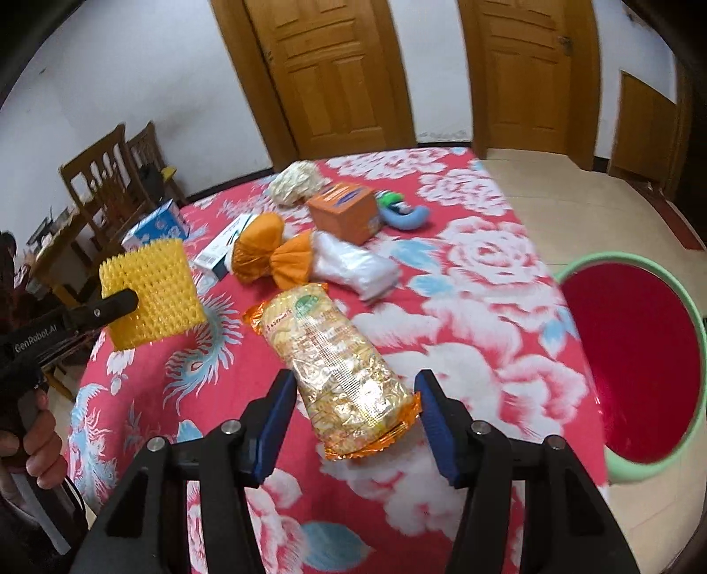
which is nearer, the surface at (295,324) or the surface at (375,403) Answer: surface at (375,403)
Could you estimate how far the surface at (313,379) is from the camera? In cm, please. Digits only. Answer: 11.3
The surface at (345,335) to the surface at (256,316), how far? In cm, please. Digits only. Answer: 5.2
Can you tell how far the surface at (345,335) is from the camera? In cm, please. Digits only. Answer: 12.4
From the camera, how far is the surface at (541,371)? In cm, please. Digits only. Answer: 13.5
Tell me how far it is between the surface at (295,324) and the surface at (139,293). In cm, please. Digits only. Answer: 14.2
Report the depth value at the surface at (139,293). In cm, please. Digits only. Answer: 16.0
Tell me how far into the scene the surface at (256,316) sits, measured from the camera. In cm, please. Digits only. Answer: 14.1
